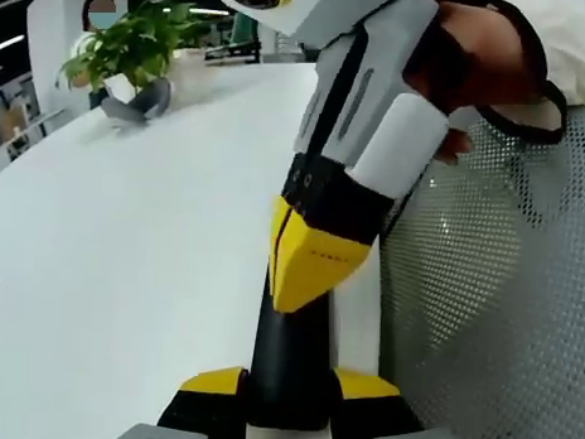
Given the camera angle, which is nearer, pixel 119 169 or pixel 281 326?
pixel 281 326

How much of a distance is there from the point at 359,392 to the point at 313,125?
0.110 meters

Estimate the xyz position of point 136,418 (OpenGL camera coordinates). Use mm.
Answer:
(-83, -103, -92)

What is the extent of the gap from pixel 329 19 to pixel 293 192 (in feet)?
0.253

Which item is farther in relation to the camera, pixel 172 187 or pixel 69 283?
pixel 172 187

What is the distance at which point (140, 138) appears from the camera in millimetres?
414

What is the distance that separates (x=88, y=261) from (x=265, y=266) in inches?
6.28

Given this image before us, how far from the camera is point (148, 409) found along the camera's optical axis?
9.8cm

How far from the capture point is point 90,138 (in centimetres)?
48.6

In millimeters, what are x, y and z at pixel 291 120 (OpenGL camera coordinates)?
(-1, 165, -424)

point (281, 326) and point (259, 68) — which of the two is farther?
point (259, 68)

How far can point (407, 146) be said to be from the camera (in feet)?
0.224

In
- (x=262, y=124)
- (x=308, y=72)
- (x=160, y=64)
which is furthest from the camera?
(x=308, y=72)

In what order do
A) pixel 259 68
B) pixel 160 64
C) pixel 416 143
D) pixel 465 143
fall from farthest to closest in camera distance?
pixel 259 68 → pixel 160 64 → pixel 465 143 → pixel 416 143

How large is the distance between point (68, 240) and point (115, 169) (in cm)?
15.0

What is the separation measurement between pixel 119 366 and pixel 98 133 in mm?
615

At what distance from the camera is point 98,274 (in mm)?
170

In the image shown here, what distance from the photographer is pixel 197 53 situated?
0.523m

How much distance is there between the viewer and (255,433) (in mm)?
91

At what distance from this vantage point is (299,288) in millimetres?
104

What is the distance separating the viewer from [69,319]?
0.134m

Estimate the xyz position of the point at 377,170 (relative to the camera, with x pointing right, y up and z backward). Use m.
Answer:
(0.025, 0.014, -0.074)

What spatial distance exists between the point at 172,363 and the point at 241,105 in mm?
519
